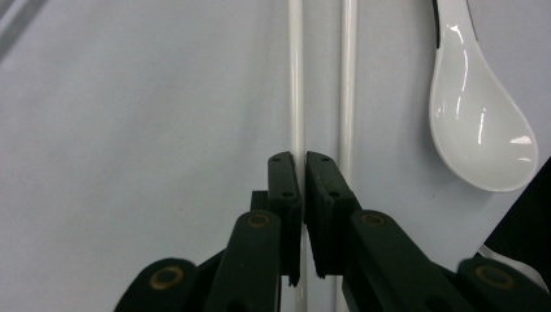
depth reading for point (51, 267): 13.2 centimeters
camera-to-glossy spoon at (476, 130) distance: 12.9 centimeters
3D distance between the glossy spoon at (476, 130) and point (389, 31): 6.2 centimeters
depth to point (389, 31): 13.6 centimeters
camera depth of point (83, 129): 13.3 centimeters
